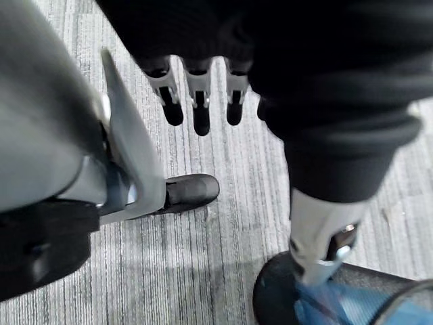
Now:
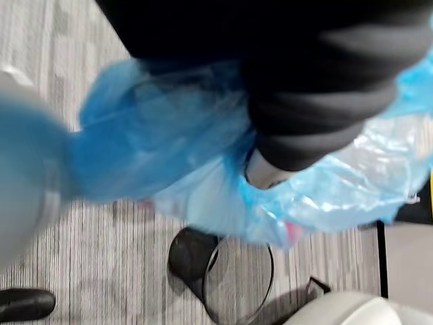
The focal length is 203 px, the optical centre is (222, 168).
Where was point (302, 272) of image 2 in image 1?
out of view
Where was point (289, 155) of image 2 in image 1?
on the gripper
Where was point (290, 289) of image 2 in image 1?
out of view
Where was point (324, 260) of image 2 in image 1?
out of view
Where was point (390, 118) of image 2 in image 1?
out of view
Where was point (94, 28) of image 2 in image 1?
out of view
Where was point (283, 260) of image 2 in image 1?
out of view
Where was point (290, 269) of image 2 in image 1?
out of view
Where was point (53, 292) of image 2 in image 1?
out of view
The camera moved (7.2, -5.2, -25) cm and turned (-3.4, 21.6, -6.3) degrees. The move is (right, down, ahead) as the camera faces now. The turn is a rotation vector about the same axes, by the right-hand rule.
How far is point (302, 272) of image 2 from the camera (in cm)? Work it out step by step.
Match in image 1: out of view, so can't triangulate
Estimated depth ≈ 104.5 cm
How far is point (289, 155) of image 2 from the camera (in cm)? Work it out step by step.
Match in image 1: it moves with the camera, so can't triangulate
Estimated depth ≈ 6.3 cm
